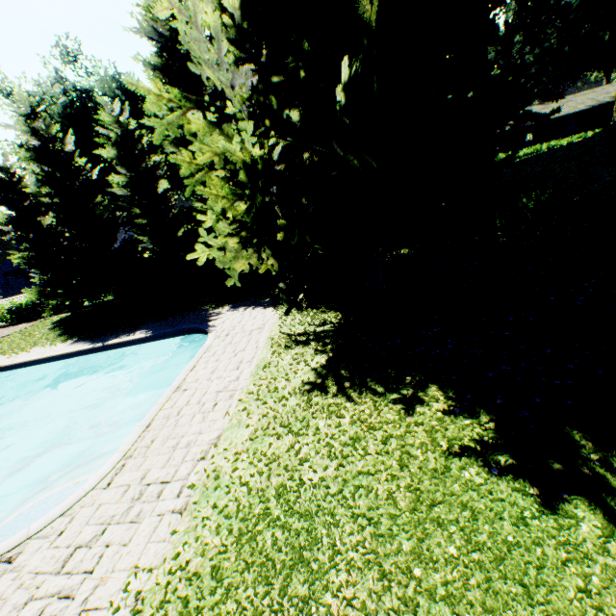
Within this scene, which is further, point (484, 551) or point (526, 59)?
point (526, 59)

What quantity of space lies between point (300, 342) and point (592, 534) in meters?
7.44

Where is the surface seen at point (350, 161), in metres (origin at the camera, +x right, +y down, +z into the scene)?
(0.84, -2.87, 6.03)

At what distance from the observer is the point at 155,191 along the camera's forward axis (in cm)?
2062

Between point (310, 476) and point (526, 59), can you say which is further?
point (526, 59)

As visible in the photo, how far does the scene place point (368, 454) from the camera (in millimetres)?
5434

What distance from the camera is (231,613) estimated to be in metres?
3.79

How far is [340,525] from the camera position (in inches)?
176

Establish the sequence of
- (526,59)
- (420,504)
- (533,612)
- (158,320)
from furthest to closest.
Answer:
(526,59) → (158,320) → (420,504) → (533,612)

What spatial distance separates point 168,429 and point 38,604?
3.39 metres

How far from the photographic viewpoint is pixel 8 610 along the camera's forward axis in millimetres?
4555

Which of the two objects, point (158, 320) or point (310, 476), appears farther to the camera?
point (158, 320)

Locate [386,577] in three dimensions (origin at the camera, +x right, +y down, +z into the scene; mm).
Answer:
(936, 3220, 3674)

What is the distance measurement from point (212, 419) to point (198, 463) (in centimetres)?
132

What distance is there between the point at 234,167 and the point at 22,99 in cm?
1934

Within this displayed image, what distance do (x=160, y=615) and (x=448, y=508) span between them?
157 inches

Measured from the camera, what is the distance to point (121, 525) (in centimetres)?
541

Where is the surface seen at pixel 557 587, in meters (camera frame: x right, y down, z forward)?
(2.62, 2.93, 3.23)

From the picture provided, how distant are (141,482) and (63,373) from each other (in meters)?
14.0

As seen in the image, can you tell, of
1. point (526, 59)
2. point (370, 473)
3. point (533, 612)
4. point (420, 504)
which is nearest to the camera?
point (533, 612)

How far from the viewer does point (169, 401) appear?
877 centimetres

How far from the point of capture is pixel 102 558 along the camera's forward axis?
16.2 ft

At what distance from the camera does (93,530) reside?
5.45m
